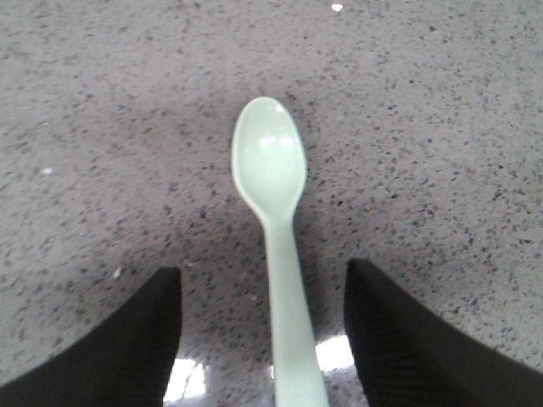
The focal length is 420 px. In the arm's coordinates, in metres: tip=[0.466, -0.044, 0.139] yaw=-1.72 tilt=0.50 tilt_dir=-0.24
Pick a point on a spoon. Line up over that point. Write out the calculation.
Spoon: at (268, 158)
Spot straight below the gripper: (253, 273)
Error right in the picture ≈ 0.006 m
Error up in the picture ≈ 0.048 m
Picture right, in the arm's axes = (cos(yaw), sin(yaw)) = (cos(-1.72), sin(-1.72)) = (-0.149, -0.989)
Picture up, in the arm's axes = (-sin(yaw), cos(yaw)) = (0.989, -0.149)
Move = error right × picture right + error up × picture up = 0.006 × (-0.149, -0.989) + 0.048 × (0.989, -0.149) = (0.047, -0.013) m
New position = tip + move = (0.466, -0.044) + (0.047, -0.013) = (0.513, -0.057) m
Distance to move = √(0.047² + (-0.013)²) = 0.049 m
Lined up before moving (within 0.02 m)? 0.049 ≥ 0.02, so no
